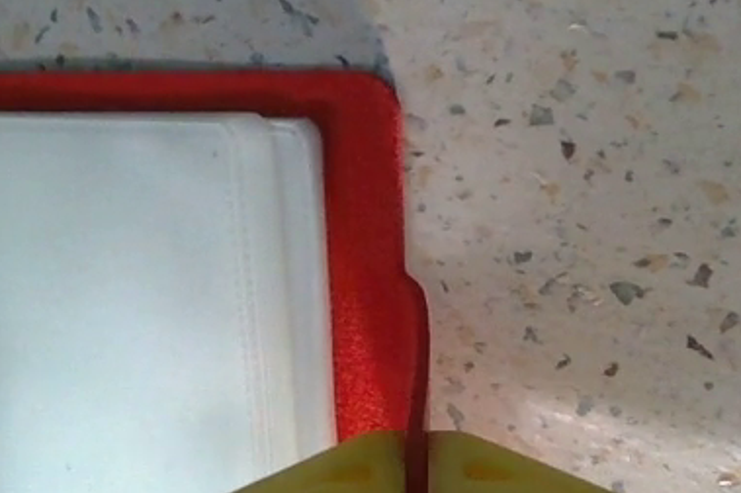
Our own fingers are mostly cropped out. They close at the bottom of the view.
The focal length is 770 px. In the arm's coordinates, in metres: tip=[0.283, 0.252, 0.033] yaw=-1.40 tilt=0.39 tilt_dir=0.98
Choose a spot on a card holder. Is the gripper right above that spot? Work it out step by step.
Card holder: pixel (112, 337)
Where the gripper would land: (462, 390)
Error right in the picture ≈ -0.054 m
Error up in the picture ≈ 0.006 m
Picture right, in the arm's axes = (cos(yaw), sin(yaw)) = (cos(-1.40), sin(-1.40)) = (0.170, -0.985)
Picture up, in the arm's axes = (-sin(yaw), cos(yaw)) = (0.985, 0.170)
Move = error right * picture right + error up * picture up = -0.054 * (0.170, -0.985) + 0.006 * (0.985, 0.170) = (-0.003, 0.054) m
Target = tip + move = (0.283, 0.252) + (-0.003, 0.054) = (0.280, 0.306) m
Length of the move = sqrt((-0.003)^2 + 0.054^2) = 0.054 m
Lined up (within 0.02 m)? 0.054 >= 0.02, so no
